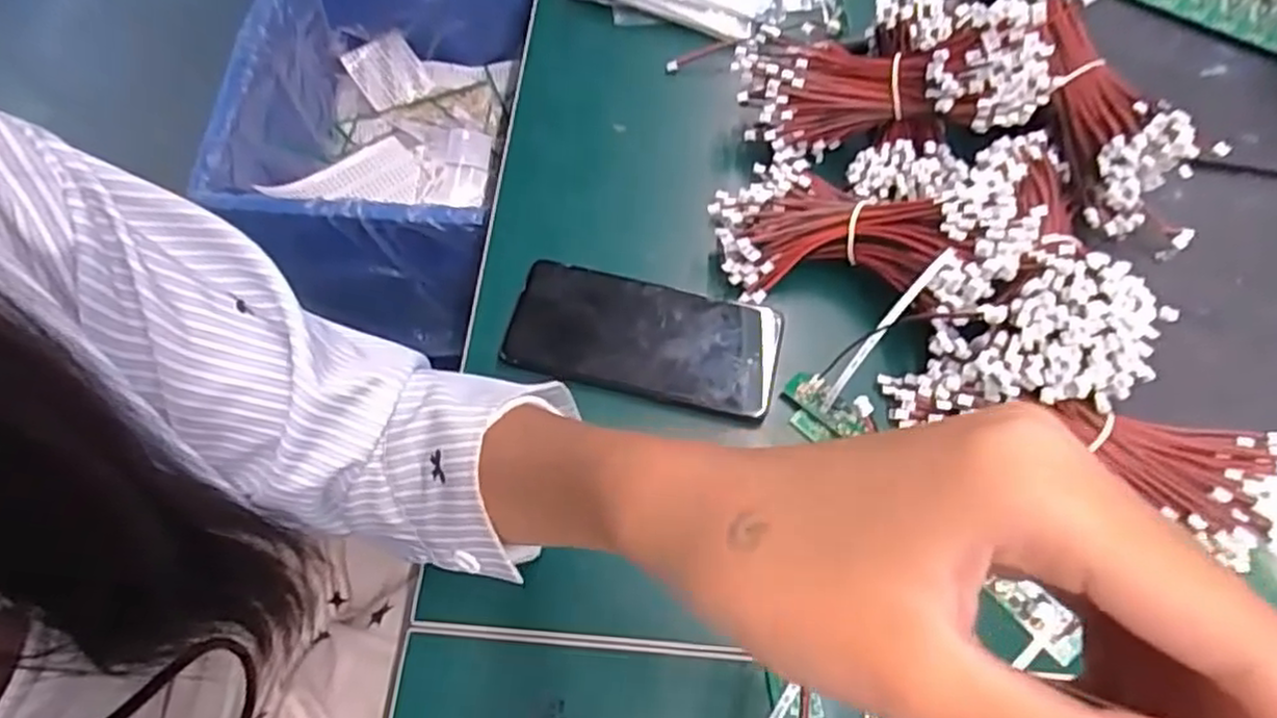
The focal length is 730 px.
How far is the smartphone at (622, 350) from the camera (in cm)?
43.4
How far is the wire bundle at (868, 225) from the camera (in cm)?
43.1
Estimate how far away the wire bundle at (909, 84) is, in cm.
46.4
